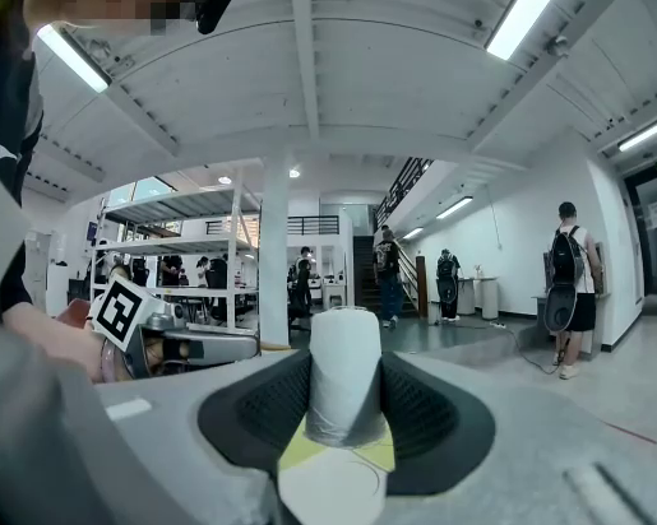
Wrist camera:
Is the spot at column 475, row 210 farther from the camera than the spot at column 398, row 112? yes
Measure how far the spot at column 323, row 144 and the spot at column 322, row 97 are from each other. 0.53 m
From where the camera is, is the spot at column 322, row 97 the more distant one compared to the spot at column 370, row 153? no
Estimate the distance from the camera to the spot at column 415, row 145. 2.01 m
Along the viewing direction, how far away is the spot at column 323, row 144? 2.04 m
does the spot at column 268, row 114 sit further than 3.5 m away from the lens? no
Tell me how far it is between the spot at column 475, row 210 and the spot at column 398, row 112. 2.91 m
